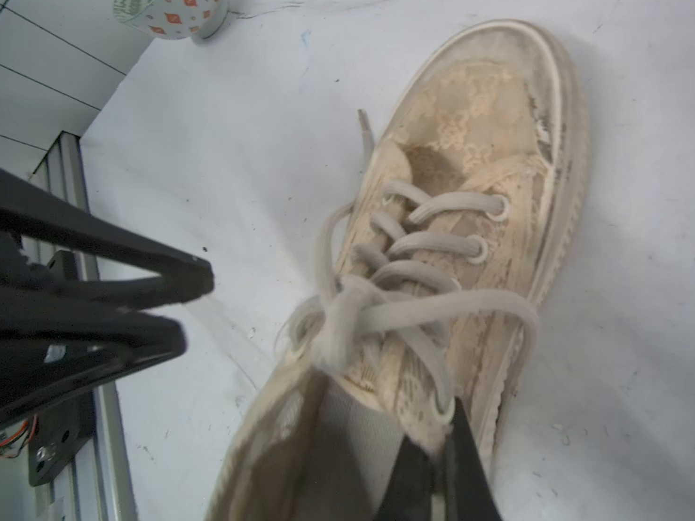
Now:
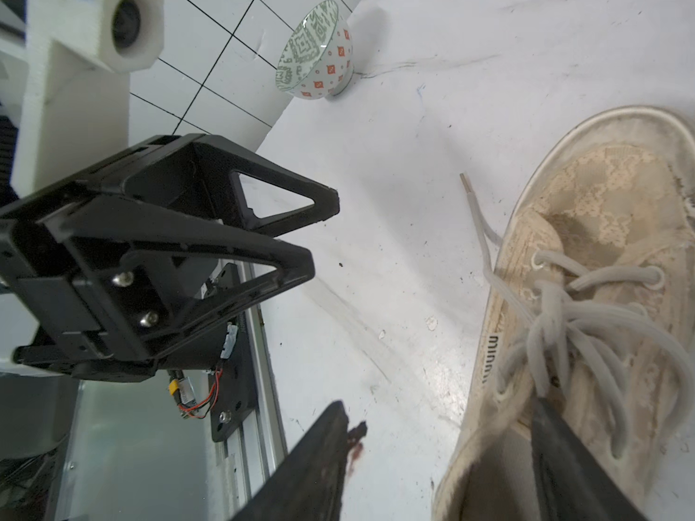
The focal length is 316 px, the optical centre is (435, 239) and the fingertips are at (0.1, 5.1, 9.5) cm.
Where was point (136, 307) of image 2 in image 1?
out of view
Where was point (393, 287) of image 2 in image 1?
[266, 274]
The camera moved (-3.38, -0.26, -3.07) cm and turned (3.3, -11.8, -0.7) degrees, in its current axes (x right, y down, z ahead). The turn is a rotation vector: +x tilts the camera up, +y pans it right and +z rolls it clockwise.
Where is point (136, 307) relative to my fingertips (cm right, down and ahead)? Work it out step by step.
Same point in image 1: out of view, so can't triangulate
Estimated depth: about 12.4 cm
Right of the camera: about -11.8 cm
Down from the camera: about 2.5 cm
Offset = (right, down, depth) - fingertips = (-11.8, 2.5, 12.4) - (0.1, 5.1, 9.5) = (-11.9, -2.6, 2.9) cm
Between the fingers? no
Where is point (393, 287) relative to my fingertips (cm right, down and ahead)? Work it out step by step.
Same point in image 1: (266, 274)
Lens distortion: small
Corrected for the turn = (266, 274) rotated by (-3.3, 11.8, 0.7) degrees = (341, 287)
Parallax in x = 341 - 393 = -52 px
Pixels from centre = 341 - 435 = -94 px
Depth = (focal length * move right - pixels from centre * move ahead) / parallax = (316 * (-3.38) - (-94) * (-3.07)) / (-52) = (-1068.08 - 288.58) / (-52) = -1356.66 / (-52) = 26.1 cm
Right of the camera: about -3.5 cm
Down from the camera: about 3.7 cm
Offset = (right, down, depth) - fingertips = (-3.5, 3.7, 26.1) - (0.1, 5.1, 9.5) = (-3.6, -1.4, 16.6) cm
Between the fingers? no
